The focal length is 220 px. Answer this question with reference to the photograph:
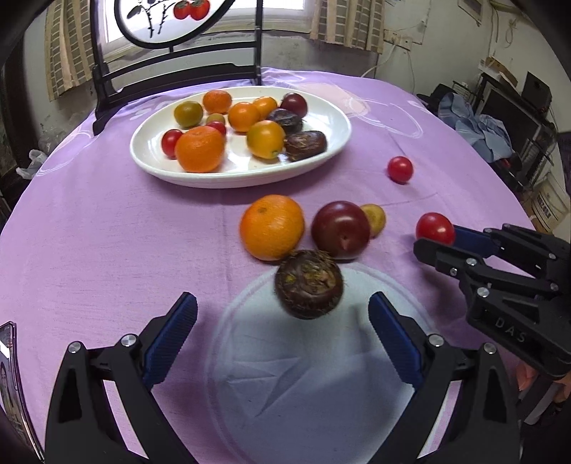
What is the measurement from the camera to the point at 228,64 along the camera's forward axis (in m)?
0.33

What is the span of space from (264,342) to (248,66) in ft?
1.49

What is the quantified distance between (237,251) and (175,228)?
0.06 meters

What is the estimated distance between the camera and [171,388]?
0.09 metres

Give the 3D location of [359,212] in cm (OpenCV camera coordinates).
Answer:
(5.0, -1.4, 13.4)

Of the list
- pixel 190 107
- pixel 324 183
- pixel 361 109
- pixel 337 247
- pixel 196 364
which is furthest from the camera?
pixel 361 109

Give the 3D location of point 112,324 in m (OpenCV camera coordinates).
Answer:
(-0.116, 0.061, 0.108)

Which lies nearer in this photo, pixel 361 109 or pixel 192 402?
pixel 192 402

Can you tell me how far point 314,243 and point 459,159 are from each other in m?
0.34

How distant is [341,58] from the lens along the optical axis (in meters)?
0.79

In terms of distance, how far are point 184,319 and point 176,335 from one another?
0.01m

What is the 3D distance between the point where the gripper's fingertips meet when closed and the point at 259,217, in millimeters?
47

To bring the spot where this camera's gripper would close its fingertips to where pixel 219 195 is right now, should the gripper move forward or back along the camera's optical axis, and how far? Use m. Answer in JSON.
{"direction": "forward", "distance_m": 0.052}

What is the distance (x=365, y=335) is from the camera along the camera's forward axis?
4.71 inches

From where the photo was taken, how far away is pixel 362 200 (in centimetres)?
19.1

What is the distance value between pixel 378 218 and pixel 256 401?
14.7 cm

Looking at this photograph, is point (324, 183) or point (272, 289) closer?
point (272, 289)

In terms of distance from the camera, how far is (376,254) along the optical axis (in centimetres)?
15.6

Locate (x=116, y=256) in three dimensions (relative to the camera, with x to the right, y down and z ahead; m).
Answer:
(-0.133, 0.017, 0.139)

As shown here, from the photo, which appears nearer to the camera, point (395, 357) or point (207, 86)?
point (395, 357)

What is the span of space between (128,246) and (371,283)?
188 millimetres

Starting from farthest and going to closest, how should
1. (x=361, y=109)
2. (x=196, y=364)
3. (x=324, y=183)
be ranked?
(x=361, y=109)
(x=324, y=183)
(x=196, y=364)

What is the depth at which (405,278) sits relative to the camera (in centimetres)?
14.4

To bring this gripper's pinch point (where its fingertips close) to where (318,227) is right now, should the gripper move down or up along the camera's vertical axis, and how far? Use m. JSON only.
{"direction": "up", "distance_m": 0.040}

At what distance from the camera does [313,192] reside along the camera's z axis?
192 mm

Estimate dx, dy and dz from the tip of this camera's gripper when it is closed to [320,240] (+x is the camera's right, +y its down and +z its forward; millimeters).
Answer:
(24, -31, 6)

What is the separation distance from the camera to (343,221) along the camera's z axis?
0.428 ft
